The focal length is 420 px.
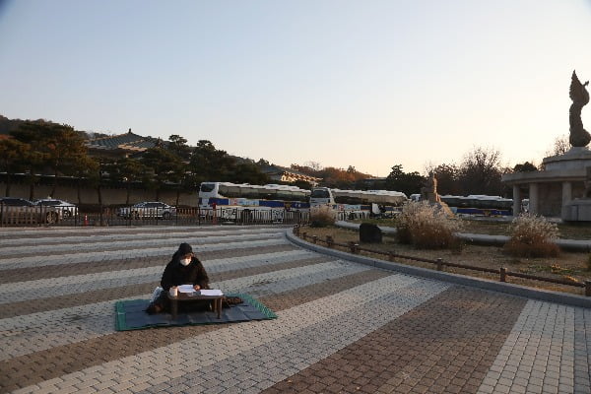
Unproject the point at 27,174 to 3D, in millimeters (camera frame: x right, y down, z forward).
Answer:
(-19714, -1628, 30578)

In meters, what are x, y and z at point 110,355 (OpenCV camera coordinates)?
(-2.04, 1.75, 4.61)

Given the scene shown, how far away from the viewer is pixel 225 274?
9805 mm

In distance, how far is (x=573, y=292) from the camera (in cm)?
812

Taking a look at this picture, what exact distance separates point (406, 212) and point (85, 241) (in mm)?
11475

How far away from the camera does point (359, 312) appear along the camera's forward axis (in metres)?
6.72

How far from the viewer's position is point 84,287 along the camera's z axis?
802 cm

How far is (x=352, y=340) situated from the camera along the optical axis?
5379 millimetres

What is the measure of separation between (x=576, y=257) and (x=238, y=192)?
2226 cm

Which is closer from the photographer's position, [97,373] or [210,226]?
[97,373]

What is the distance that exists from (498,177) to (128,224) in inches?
2212

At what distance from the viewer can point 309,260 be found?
12.3 m

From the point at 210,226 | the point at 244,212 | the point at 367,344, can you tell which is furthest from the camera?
the point at 244,212

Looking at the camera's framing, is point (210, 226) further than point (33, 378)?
Yes

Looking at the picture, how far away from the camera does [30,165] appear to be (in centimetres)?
2972

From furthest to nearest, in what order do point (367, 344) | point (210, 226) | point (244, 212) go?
1. point (244, 212)
2. point (210, 226)
3. point (367, 344)

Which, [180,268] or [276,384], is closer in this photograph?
[276,384]

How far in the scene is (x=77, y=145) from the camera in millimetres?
31828

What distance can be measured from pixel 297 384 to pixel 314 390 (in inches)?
7.6

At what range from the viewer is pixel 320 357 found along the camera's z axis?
4.79 metres

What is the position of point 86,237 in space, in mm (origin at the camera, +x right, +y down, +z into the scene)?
(-7962, 1555, 15836)

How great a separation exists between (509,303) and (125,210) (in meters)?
25.3

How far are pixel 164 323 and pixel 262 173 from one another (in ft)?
121
